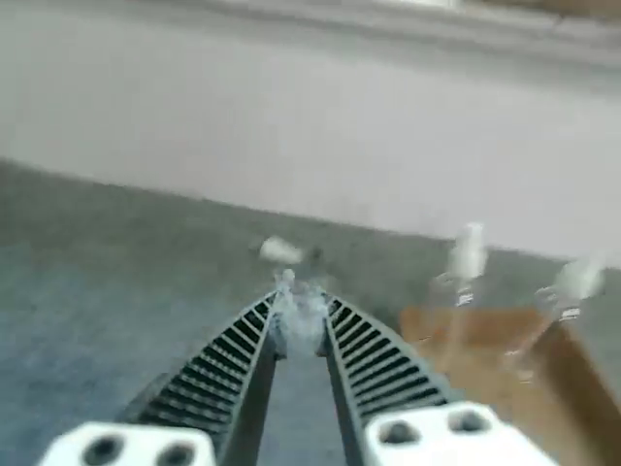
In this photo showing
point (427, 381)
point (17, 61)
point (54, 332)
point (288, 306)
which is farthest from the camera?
point (17, 61)

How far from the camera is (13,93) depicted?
0.52m

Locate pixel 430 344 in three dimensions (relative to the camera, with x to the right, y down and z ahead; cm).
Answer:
(10.9, 10.1, 39.8)

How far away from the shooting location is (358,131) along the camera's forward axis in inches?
19.05

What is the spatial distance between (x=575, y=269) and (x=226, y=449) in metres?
0.33

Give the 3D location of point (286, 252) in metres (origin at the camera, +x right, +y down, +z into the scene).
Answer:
(-0.025, 0.022, 0.477)

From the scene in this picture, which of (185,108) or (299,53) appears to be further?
(185,108)

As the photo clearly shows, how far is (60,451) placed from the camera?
7.1 centimetres

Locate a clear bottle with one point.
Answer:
(296, 313)

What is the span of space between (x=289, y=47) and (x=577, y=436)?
1.406ft

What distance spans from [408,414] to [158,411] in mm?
47

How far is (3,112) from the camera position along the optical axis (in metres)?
0.53

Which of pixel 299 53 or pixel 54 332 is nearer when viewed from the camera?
pixel 54 332

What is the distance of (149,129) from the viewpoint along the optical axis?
517 millimetres

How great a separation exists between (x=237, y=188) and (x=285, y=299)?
0.43 metres

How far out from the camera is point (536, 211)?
0.51 meters

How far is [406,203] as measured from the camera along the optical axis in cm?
52.3

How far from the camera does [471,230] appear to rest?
0.32 m
